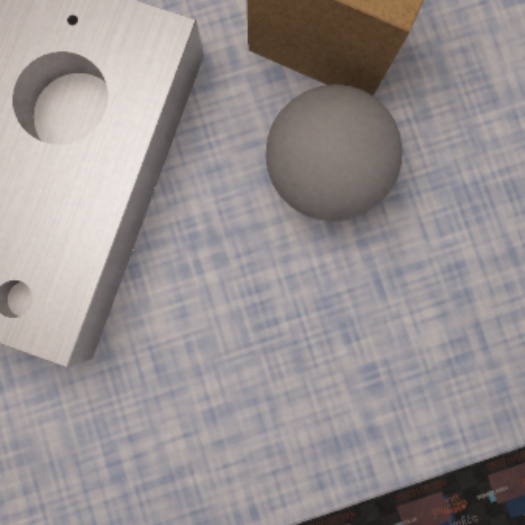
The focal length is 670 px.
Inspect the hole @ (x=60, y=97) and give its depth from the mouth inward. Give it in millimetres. 34
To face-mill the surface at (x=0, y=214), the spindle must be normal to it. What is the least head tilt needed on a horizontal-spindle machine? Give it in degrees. 90
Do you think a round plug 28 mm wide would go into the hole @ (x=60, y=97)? yes
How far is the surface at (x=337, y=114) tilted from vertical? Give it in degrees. 70
